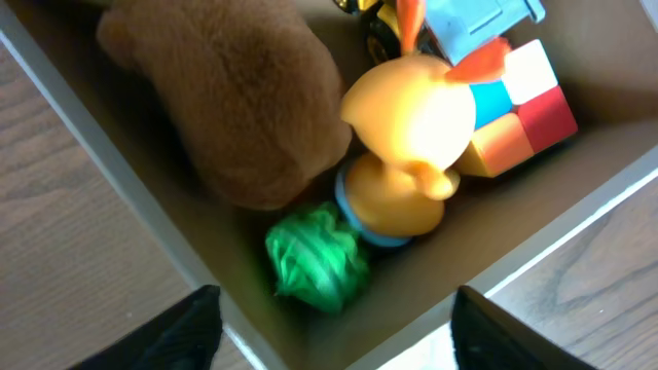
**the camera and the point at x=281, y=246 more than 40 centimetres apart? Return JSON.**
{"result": false}

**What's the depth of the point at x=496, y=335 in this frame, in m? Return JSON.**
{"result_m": 0.068}

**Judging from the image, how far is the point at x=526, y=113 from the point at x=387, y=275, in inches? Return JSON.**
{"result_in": 4.0}

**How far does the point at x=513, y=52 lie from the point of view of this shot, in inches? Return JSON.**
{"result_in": 6.0}

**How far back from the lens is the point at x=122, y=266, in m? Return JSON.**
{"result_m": 0.203}

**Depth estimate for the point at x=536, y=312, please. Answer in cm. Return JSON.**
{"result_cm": 22.2}

